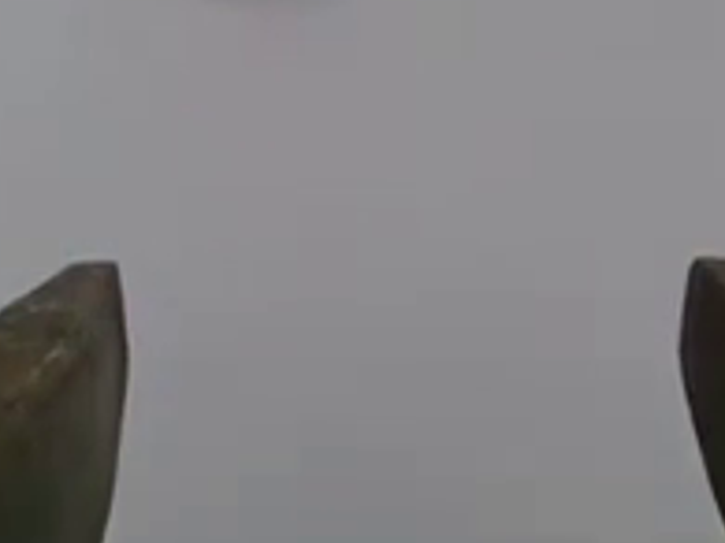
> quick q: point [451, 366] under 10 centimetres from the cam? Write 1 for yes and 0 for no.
0
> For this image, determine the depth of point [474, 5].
20.5 centimetres
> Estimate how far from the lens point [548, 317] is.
19.0 centimetres
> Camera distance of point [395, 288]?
19.0 centimetres
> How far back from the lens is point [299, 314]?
18.8 centimetres
